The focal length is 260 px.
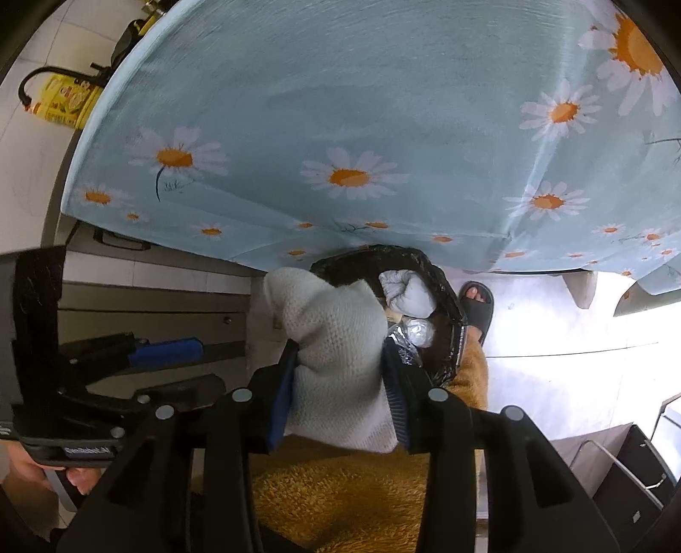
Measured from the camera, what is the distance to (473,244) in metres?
0.26

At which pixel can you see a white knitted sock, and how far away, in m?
(336,340), 0.101 m

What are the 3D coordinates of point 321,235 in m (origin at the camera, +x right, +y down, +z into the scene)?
(-0.020, -0.044, 0.282)

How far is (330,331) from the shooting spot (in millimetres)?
103

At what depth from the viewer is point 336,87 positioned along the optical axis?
0.229 feet

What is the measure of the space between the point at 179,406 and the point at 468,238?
0.27 metres

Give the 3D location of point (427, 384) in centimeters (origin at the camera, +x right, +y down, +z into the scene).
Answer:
(3.0, 3.7, 8.0)

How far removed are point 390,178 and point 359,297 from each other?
69 millimetres

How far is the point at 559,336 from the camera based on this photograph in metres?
0.62

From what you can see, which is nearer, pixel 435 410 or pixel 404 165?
pixel 435 410

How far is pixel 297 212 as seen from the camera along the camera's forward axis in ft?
0.68

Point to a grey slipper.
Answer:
(477, 310)

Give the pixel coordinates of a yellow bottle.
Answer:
(68, 101)

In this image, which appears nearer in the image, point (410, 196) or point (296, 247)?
point (410, 196)

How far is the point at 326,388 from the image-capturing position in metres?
0.10

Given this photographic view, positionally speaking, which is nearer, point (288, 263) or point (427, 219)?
point (427, 219)

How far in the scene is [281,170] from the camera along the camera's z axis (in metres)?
0.13

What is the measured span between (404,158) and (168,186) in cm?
14.6

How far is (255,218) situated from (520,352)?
850mm

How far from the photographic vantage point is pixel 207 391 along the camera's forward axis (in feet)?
0.40
